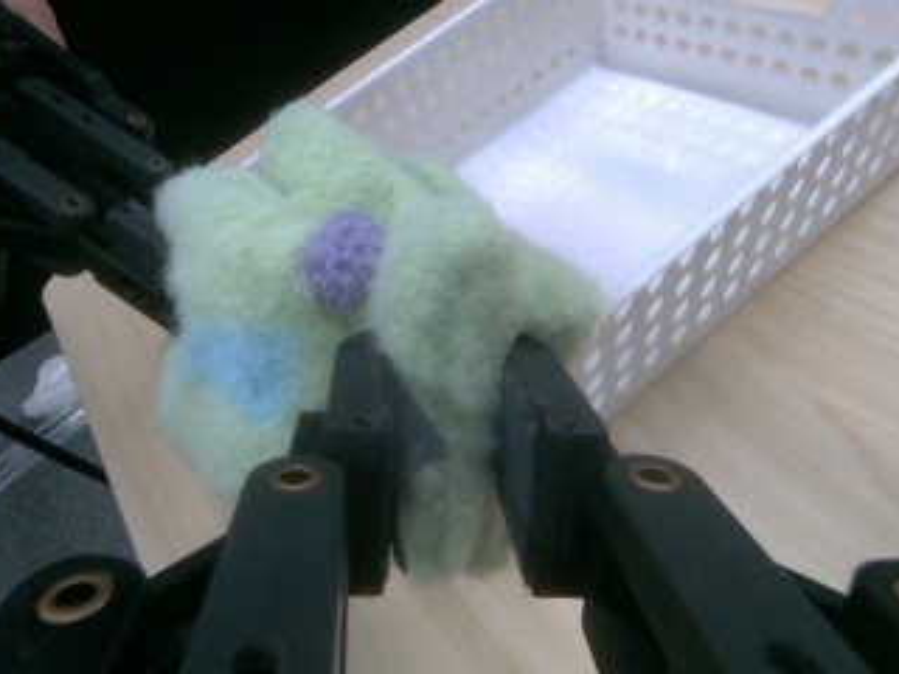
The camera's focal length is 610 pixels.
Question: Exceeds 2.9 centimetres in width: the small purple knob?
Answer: no

